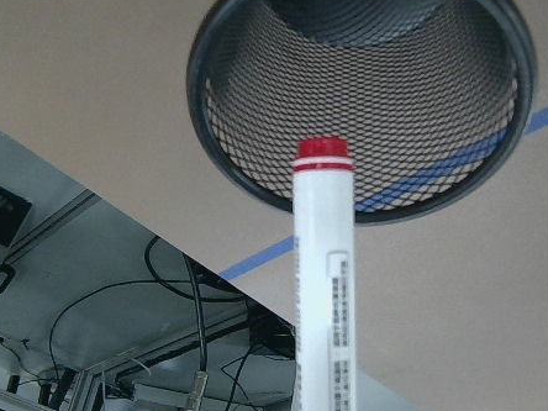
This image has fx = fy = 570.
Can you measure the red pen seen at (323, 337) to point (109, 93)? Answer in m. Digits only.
0.213
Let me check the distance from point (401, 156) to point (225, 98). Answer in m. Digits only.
0.060
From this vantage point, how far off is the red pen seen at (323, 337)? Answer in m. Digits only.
0.124
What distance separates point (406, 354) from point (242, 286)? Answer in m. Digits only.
0.160
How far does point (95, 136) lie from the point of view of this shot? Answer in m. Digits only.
0.319
